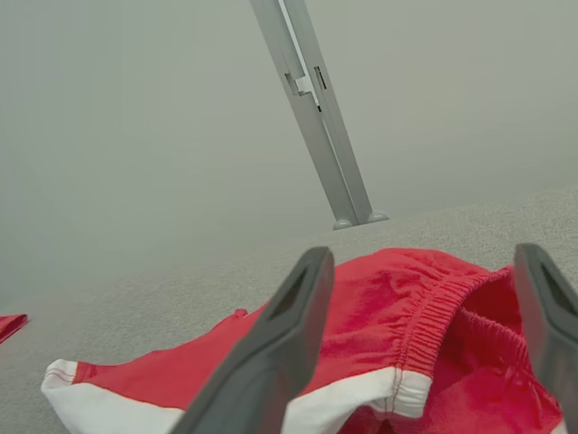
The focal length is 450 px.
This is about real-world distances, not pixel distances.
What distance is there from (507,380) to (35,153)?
38.37 inches

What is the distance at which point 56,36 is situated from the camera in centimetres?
84.4

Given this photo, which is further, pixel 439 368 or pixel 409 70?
pixel 409 70

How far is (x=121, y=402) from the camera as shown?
0.312 metres

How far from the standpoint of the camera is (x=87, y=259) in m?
1.067

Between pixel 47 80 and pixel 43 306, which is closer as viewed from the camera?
pixel 43 306

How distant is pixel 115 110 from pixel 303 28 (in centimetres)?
37.1

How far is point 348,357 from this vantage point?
0.216 m

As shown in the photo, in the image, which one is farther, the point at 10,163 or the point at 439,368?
the point at 10,163

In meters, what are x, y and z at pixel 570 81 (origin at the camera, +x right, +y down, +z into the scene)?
(0.410, -0.204, 0.597)

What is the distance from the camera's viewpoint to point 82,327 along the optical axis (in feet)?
1.648

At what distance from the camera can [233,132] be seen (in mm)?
820

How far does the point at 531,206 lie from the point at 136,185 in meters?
0.745

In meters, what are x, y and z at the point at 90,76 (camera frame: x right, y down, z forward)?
(-0.322, -0.234, 0.858)

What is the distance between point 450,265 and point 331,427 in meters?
0.109

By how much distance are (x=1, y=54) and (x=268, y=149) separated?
1.574 ft

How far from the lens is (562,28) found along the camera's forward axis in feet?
1.876

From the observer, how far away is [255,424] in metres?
0.071

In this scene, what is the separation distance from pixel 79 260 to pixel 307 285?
1069mm

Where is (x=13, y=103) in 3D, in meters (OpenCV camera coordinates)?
(-0.476, -0.201, 0.934)

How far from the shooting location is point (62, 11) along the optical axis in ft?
2.687

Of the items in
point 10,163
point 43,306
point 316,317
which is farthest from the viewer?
point 10,163

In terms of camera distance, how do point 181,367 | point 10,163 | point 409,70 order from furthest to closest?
point 10,163, point 409,70, point 181,367
